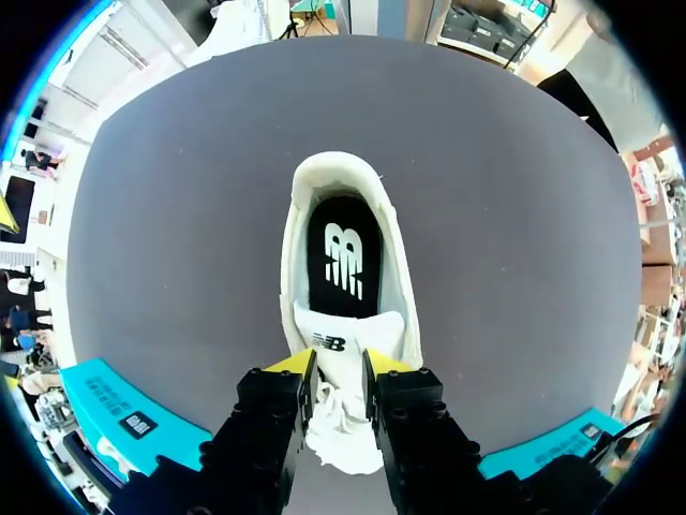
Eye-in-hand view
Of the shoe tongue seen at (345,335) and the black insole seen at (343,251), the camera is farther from the black insole.
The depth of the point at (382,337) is 4.4 in.
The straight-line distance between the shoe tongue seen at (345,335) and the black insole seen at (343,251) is 3.0 in.
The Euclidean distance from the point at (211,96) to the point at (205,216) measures 8.5 in.
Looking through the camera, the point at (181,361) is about 9.0 in away.
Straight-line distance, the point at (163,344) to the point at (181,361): 1.6 in.
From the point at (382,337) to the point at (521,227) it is 9.1 in.
